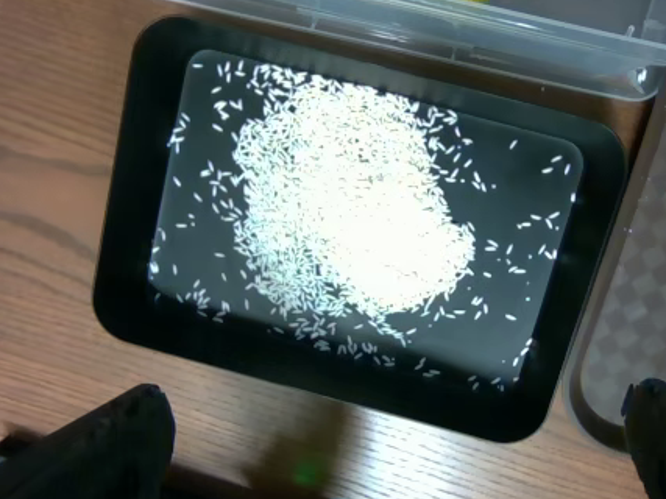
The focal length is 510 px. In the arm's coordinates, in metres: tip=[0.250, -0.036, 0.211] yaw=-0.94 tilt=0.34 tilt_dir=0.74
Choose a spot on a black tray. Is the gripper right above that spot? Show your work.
Black tray: pixel (499, 415)
Spot straight below the gripper: (406, 241)
Gap right in the picture ≈ 0.059 m
Gap up in the picture ≈ -0.106 m
Picture right, in the arm's axes = (cos(yaw), sin(yaw)) = (cos(-0.94), sin(-0.94)) = (0.590, -0.808)
Picture up, in the arm's axes = (-sin(yaw), cos(yaw)) = (0.808, 0.590)
Move = gap right × picture right + gap up × picture up = 0.059 × (0.590, -0.808) + (-0.106) × (0.808, 0.590) = (-0.051, -0.110) m
Target = tip + move = (0.250, -0.036) + (-0.051, -0.110) = (0.199, -0.146) m
Distance to move = √((-0.051)² + (-0.110)²) = 0.121 m
Lined up (within 0.02 m)? 0.121 ≥ 0.02, so no
